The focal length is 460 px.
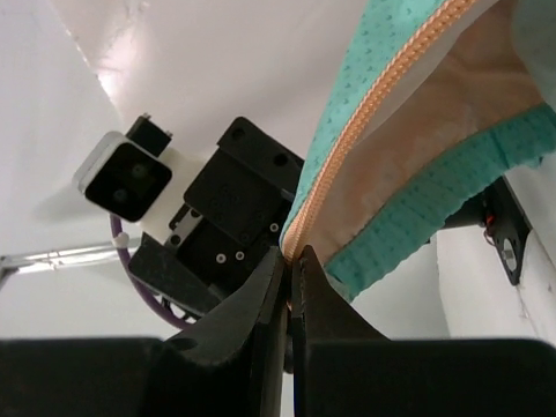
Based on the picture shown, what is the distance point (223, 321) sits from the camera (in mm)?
85

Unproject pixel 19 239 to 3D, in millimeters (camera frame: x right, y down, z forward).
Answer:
(-615, 74, 1128)

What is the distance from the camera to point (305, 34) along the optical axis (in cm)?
68.5

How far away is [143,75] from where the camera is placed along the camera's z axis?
765mm

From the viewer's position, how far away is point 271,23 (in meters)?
0.677

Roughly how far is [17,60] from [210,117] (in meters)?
0.330

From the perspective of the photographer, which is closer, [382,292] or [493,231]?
[493,231]

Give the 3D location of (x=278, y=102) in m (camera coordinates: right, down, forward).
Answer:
(0.001, -0.181, 0.773)

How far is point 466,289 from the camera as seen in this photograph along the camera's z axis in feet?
2.223

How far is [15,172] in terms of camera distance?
965 mm

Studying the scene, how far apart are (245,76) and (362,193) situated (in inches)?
23.93

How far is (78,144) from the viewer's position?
888 mm

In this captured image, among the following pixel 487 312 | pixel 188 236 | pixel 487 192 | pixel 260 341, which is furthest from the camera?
pixel 487 312

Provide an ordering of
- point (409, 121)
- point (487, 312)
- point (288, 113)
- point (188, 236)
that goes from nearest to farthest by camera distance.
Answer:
point (409, 121)
point (188, 236)
point (487, 312)
point (288, 113)

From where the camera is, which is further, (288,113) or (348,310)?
(288,113)

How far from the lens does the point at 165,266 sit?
10.31 inches

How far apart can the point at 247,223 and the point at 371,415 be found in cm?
22.9

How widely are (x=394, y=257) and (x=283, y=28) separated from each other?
58.6 cm

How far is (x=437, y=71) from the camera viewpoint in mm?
184

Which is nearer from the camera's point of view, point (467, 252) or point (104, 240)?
point (467, 252)

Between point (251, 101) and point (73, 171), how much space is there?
1.384ft

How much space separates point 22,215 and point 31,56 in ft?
1.396

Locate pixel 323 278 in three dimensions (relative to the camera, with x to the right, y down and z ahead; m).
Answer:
(0.011, 0.017, 0.109)
